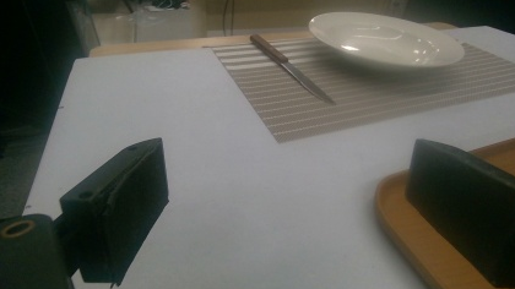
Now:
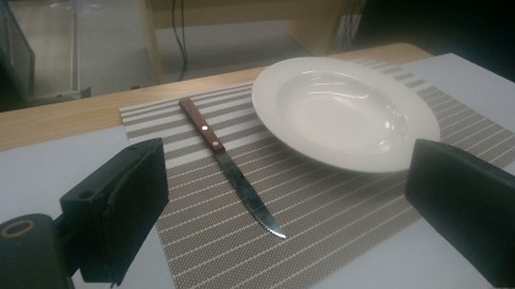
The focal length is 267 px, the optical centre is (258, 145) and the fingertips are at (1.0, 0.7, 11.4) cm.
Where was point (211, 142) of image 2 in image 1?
[278, 55]
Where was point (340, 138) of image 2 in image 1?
[379, 59]
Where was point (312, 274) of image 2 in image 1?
[356, 122]
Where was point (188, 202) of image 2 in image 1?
[262, 83]
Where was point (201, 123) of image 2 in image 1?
[269, 46]
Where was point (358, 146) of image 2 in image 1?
[394, 62]
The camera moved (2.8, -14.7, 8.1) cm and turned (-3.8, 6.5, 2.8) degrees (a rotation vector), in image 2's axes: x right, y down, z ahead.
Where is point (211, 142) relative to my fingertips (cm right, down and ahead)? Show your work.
In image 1: (278, 55)
Lens distortion: small
Without the rotation = (278, 55) rotated by (3.8, -6.5, -2.8) degrees = (243, 35)
Shift in y = 35 - 142 = -107 px
Pixels from centre = 35 - 145 = -110 px
Depth = (focal length · move down - pixels from centre · move ahead) / shift = (267 · (-14.7) - (-110) · 8.1) / (-107) = (-3924.9 - (-891)) / (-107) = -3033.9 / (-107) = 28.4 cm
Right of the camera = (x - centre x) · depth / focal length = (211 - 258) · 28.4 / 267 = -5.0 cm
Down from the camera = (y - centre y) · depth / focal length = (142 - 145) · 28.4 / 267 = -0.3 cm
Offset = (right, down, depth) - fingertips = (-5.0, -0.3, 28.4) - (1.0, 0.7, 11.4) = (-6.0, -1.0, 17.0) cm
Would closing now pinch that exact spot? no
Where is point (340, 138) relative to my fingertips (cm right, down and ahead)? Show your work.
In image 1: (379, 59)
Lens distortion: small
Without the rotation = (379, 59) rotated by (3.8, -6.5, -2.8) degrees = (342, 38)
Shift in y = 38 - 138 = -100 px
Pixels from centre = 38 - 145 = -107 px
Depth = (focal length · move down - pixels from centre · move ahead) / shift = (267 · (-14.7) - (-107) · 8.1) / (-100) = (-3924.9 - (-866.7)) / (-100) = -3058.2 / (-100) = 30.6 cm
Right of the camera = (x - centre x) · depth / focal length = (340 - 258) · 30.6 / 267 = 9.4 cm
Down from the camera = (y - centre y) · depth / focal length = (138 - 145) · 30.6 / 267 = -0.8 cm
Offset = (right, down, depth) - fingertips = (9.4, -0.8, 30.6) - (1.0, 0.7, 11.4) = (8.4, -1.5, 19.2) cm
Would closing now pinch that exact spot? no
